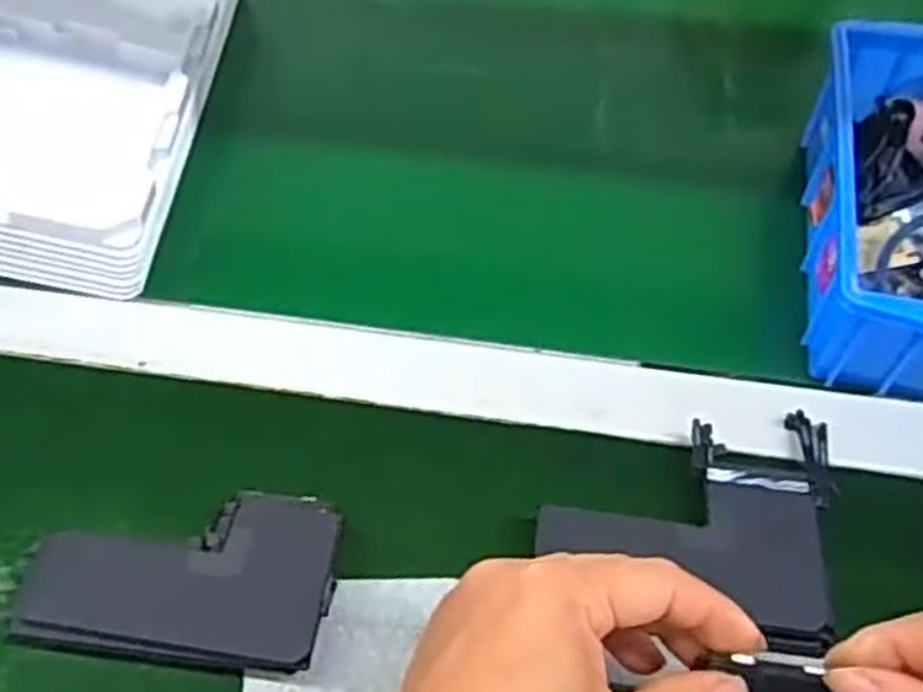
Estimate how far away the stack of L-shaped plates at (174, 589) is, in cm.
36.5
